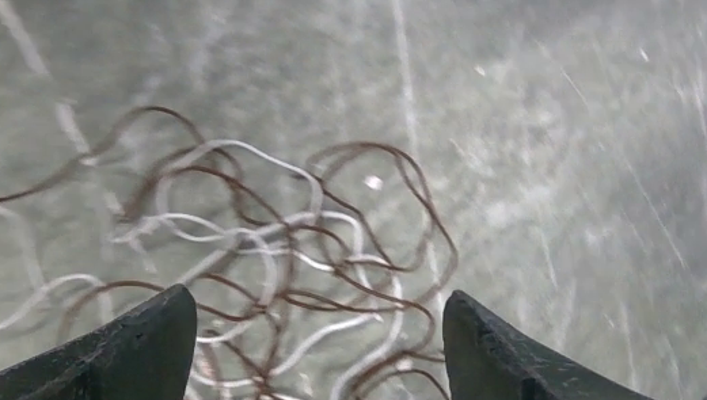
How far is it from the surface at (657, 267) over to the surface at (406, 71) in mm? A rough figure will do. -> 204 mm
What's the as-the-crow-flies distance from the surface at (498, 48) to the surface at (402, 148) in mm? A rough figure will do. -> 93 mm
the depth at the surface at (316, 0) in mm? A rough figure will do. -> 308 mm
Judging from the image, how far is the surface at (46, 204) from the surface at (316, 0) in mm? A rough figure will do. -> 165 mm
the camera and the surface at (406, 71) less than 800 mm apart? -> yes
